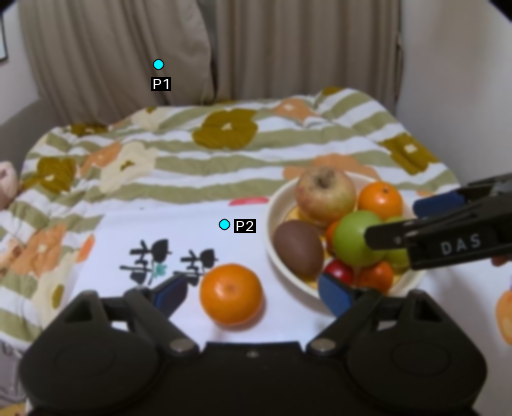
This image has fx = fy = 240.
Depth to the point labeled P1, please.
approximately 93.9 centimeters
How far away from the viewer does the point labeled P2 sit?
approximately 31.3 centimeters
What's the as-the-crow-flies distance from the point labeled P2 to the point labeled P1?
approximately 110.6 centimeters
